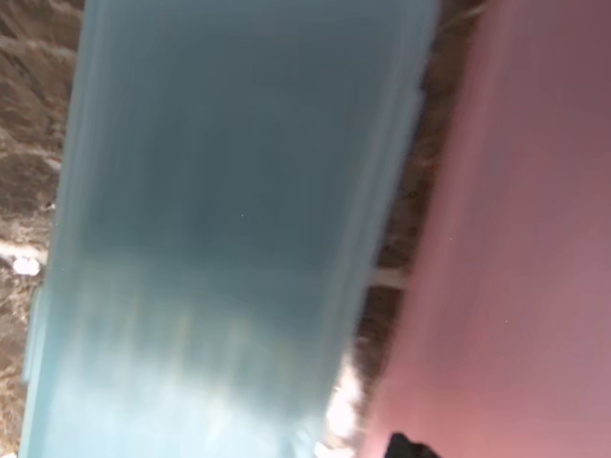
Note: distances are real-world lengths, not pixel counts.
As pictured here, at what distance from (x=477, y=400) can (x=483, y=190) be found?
49 mm

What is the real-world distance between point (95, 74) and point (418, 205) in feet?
0.286

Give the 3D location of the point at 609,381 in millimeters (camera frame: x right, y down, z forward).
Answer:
(66, 32, 145)

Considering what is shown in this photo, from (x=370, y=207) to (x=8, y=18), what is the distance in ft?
0.350

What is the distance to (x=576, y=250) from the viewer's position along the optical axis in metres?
0.137

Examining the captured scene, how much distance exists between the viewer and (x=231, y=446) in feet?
0.478

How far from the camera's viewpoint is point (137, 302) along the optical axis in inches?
5.31

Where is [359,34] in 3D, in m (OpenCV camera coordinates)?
(0.012, -0.043, 0.123)

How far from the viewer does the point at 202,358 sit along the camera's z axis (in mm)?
140

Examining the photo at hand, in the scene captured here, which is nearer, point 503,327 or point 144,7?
point 144,7

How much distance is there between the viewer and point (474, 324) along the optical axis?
14.0 cm

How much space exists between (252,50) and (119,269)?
0.066 m

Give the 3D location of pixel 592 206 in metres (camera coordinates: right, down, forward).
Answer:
(0.060, -0.006, 0.135)

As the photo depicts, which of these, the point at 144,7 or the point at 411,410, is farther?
the point at 411,410

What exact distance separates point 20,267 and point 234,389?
7.0cm

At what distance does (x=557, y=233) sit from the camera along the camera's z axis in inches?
5.36

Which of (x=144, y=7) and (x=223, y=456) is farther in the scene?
(x=223, y=456)

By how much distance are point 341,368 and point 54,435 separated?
8.8cm

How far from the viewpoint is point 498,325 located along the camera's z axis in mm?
141

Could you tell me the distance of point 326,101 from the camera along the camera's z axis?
4.95 inches

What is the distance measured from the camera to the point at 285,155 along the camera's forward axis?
12.8cm
